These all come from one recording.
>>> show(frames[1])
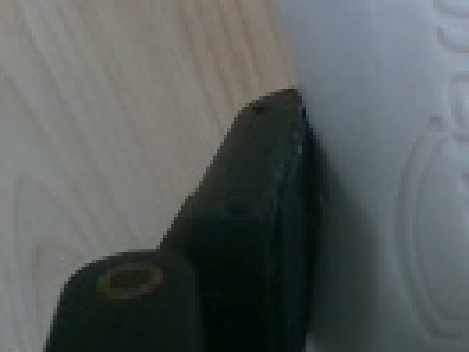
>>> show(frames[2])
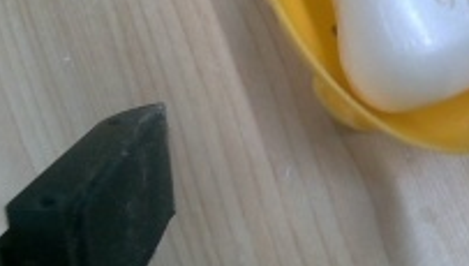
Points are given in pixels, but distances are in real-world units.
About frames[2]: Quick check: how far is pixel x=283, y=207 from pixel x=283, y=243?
approx. 0.5 in

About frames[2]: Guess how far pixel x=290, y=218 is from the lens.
approx. 6.8 in

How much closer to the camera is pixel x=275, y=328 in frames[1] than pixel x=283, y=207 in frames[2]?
3.8 in

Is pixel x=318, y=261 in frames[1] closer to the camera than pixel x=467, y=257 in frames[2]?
yes

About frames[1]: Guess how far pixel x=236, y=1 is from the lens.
approx. 7.2 in

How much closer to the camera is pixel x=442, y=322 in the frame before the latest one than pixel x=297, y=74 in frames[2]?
3.9 in

